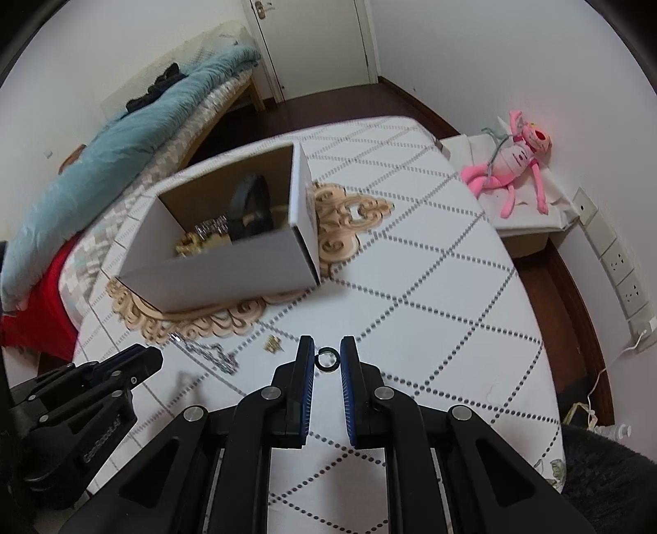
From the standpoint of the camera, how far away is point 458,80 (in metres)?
0.710

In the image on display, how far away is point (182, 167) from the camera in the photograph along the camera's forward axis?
66.4 cm

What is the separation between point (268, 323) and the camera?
0.196m

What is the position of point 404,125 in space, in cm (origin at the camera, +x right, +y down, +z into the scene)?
(12.3, -24.2, 33.1)

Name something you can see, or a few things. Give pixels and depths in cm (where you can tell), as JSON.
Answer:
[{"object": "similar dark ring", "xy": [327, 349]}, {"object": "ornate beige mat", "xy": [349, 217], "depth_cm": 24.1}, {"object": "round table", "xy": [451, 287], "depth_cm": 18.0}, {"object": "silver chain", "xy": [214, 355]}, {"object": "open white cardboard box", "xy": [221, 270], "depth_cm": 17.6}, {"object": "blue blanket", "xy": [122, 139]}]

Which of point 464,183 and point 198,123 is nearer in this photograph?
point 464,183

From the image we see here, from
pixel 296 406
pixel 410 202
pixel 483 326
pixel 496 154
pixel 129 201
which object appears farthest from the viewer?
pixel 496 154

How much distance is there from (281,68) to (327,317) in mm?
2255

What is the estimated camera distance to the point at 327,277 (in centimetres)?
20.9

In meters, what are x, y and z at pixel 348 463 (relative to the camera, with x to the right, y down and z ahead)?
(0.014, 0.117, 0.130)

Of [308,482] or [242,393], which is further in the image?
[242,393]

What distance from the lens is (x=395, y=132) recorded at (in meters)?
0.322

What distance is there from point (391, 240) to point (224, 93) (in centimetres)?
128.8

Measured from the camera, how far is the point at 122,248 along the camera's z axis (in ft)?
1.049

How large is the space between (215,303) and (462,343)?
0.207m

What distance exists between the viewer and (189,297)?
20.3 cm

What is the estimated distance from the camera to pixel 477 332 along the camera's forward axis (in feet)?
0.516

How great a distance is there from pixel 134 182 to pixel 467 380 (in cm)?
71.4
